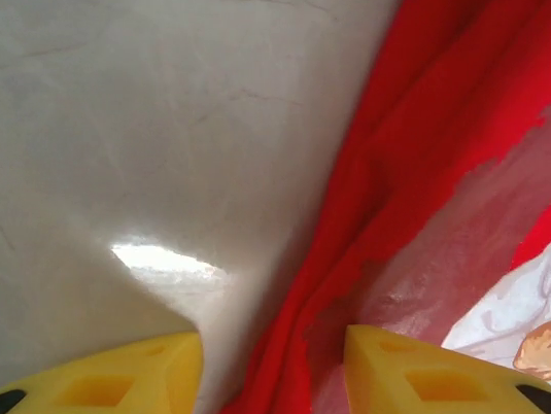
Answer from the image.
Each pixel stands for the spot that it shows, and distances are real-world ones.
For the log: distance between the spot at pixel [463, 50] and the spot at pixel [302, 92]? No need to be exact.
3 cm.
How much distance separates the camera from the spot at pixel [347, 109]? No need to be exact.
8 cm.
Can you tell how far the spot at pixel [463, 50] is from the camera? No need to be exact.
7 cm.
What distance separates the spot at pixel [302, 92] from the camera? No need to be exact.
7 cm.
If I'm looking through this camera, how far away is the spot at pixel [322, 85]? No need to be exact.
7 cm.
